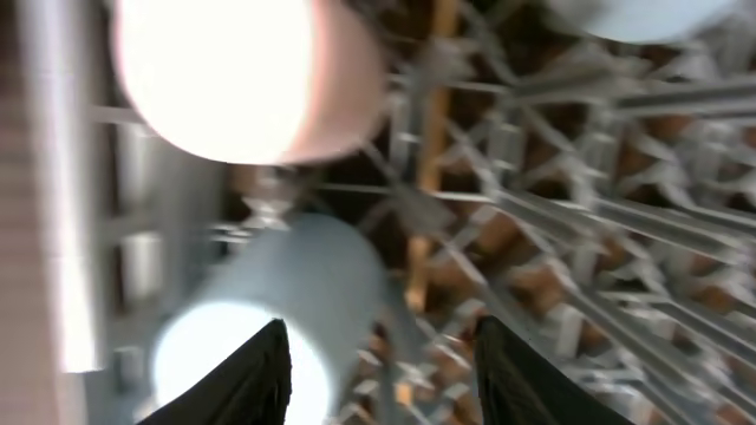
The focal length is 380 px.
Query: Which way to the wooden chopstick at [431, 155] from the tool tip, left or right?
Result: Right.
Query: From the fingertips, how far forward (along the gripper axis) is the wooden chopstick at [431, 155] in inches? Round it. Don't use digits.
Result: Five inches.
